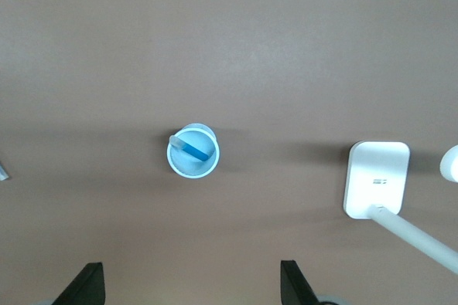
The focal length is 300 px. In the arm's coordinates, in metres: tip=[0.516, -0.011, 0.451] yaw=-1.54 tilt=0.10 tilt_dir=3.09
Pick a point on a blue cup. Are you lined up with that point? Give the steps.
Blue cup: pixel (176, 164)
Going straight down, the gripper lands at: (206, 139)
Error right in the image ≈ -0.052 m
Error up in the image ≈ -0.035 m
Image right, in the arm's axes = (cos(yaw), sin(yaw)) = (cos(-1.54), sin(-1.54)) = (0.031, -1.000)
Image up, in the arm's axes = (-sin(yaw), cos(yaw)) = (1.000, 0.031)
Move = error right * image right + error up * image up = -0.052 * (0.031, -1.000) + (-0.035) * (1.000, 0.031) = (-0.037, 0.051) m
New position = tip + move = (0.516, -0.011) + (-0.037, 0.051) = (0.479, 0.040) m
Distance to move = sqrt((-0.037)^2 + 0.051^2) = 0.063 m
Lined up (within 0.02 m)? 0.063 >= 0.02, so no
